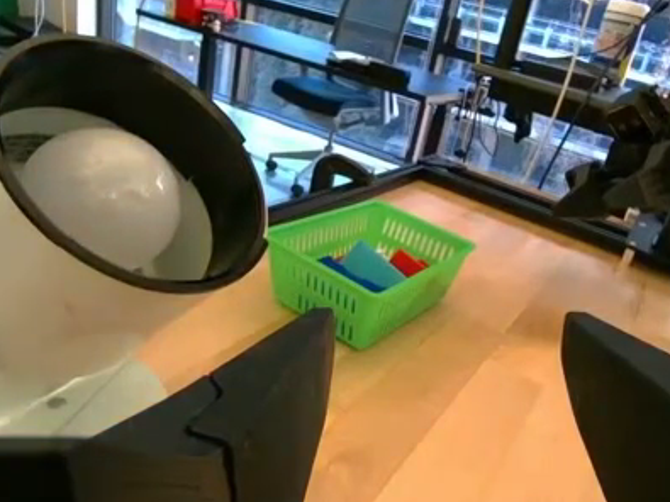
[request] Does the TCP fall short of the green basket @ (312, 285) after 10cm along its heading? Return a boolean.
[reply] True
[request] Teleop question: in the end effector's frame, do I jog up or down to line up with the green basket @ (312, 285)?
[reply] down
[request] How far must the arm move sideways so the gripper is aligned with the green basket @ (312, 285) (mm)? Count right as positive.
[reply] -70
